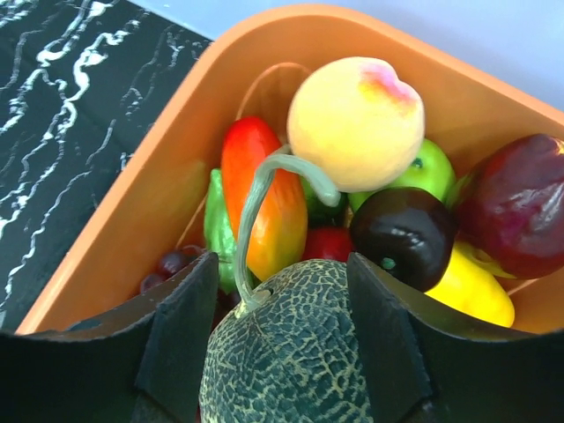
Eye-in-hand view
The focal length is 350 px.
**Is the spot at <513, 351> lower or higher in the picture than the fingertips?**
lower

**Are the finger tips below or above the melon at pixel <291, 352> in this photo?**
above

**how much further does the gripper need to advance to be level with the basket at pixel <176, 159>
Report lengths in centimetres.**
7.5

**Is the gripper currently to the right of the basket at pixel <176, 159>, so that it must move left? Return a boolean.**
true

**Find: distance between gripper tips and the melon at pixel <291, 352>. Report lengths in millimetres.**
38

